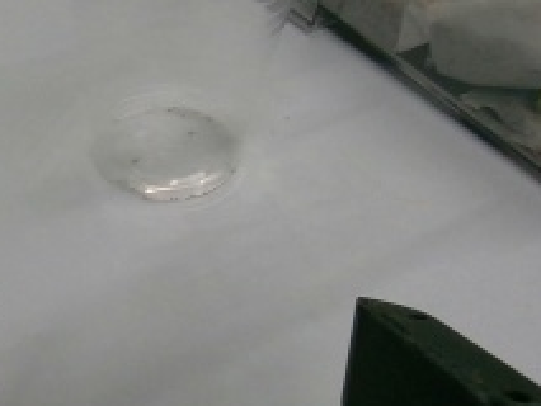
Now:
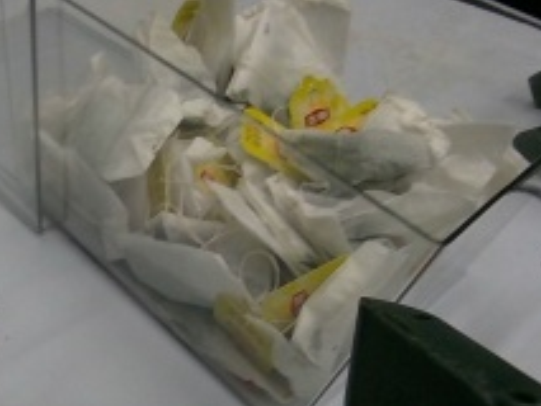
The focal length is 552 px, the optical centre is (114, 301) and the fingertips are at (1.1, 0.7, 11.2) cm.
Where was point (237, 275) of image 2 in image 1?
out of view
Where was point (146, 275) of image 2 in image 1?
[454, 57]
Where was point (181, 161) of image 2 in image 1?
out of view
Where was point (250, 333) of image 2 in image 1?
out of view
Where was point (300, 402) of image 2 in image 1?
out of view
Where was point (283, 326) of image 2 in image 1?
out of view
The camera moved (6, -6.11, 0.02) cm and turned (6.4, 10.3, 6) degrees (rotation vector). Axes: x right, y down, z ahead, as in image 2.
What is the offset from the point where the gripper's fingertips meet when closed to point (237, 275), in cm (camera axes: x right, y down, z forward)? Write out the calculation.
Same point in image 1: out of view, so can't triangulate
Depth ≈ 17.9 cm
Right of the camera = (x - centre x) * depth / focal length = (237 - 114) * 17.9 / 552 = 4.0 cm
Down from the camera = (y - centre y) * depth / focal length = (275 - 301) * 17.9 / 552 = -0.8 cm
Offset = (right, down, depth) - fingertips = (4.0, -0.8, 17.9) - (1.1, 0.7, 11.2) = (2.9, -1.5, 6.7) cm
Would the fingertips close on that exact spot? no
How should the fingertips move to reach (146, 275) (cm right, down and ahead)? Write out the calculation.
Same point in image 1: (454, 57)
Lens distortion: small
Without the rotation = (454, 57) rotated by (-6.4, -10.3, -6) degrees = (299, 119)
Disparity in y = 119 - 275 = -156 px
Pixels from centre = 119 - 301 = -182 px
Depth = (focal length * move down - pixels from centre * move ahead) / disparity = (552 * (-6.11) - (-182) * 0.02) / (-156) = (-3372.72 - (-3.64)) / (-156) = -3369.08 / (-156) = 21.6 cm
Right of the camera = (x - centre x) * depth / focal length = (146 - 114) * 21.6 / 552 = 1.3 cm
Down from the camera = (y - centre y) * depth / focal length = (275 - 301) * 21.6 / 552 = -1.0 cm
Offset = (right, down, depth) - fingertips = (1.3, -1.0, 21.6) - (1.1, 0.7, 11.2) = (0.2, -1.7, 10.4) cm
Would the fingertips close on that exact spot? no
